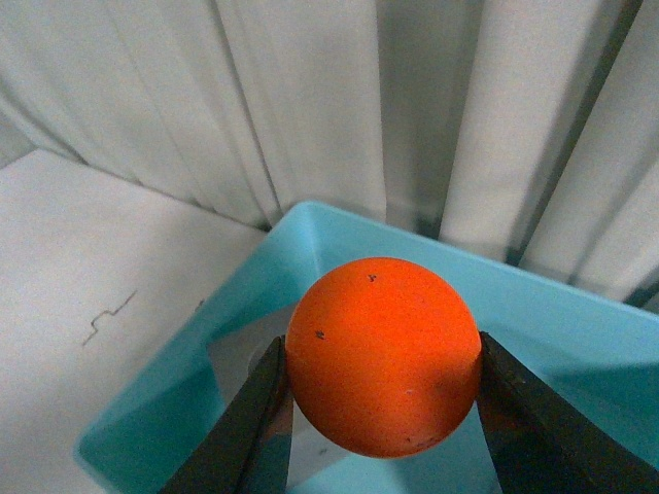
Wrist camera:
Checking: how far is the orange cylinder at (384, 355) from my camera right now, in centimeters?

8.6

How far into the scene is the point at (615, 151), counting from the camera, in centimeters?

20.5

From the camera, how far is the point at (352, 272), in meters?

0.098

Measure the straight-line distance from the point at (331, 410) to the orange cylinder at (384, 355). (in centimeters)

1.6

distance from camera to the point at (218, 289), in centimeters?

28.0

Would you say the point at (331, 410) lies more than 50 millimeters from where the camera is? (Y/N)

Y

